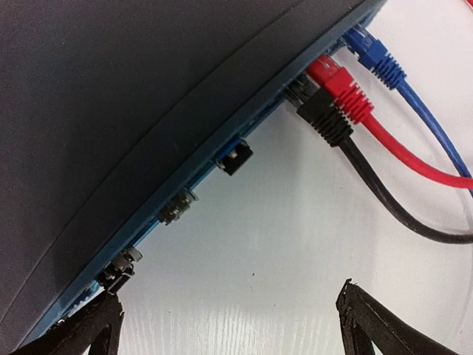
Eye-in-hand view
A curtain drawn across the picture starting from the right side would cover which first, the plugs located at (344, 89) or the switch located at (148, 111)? the plugs
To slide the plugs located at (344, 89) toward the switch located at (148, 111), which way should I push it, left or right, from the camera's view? left
